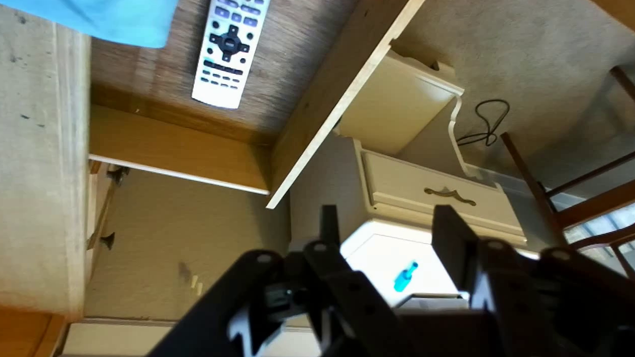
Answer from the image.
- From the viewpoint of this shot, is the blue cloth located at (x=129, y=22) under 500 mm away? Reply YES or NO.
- YES.
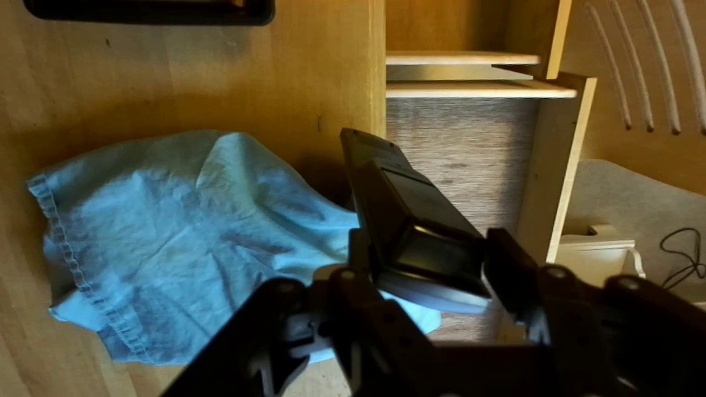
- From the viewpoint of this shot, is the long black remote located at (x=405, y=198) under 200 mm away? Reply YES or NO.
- YES.
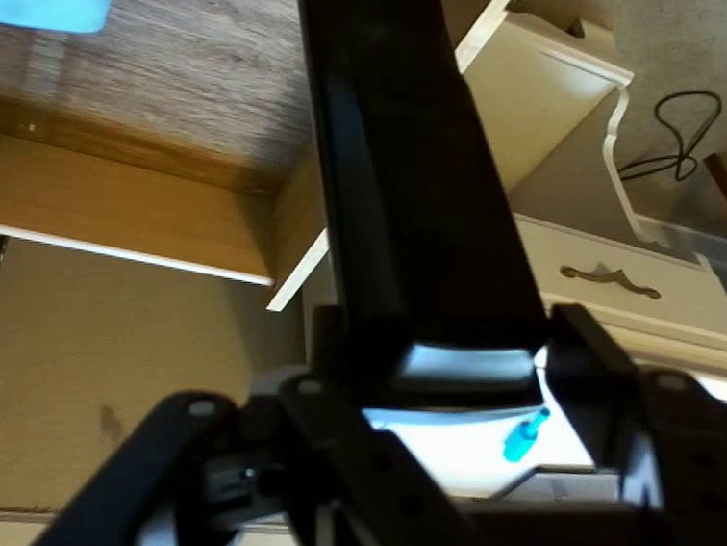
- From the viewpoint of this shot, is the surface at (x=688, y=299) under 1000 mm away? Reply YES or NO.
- YES.
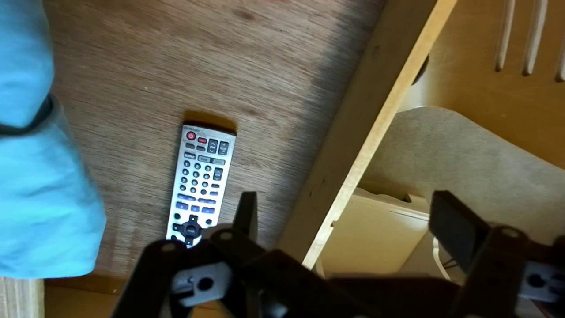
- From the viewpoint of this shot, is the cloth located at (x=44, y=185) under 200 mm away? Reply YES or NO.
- YES.
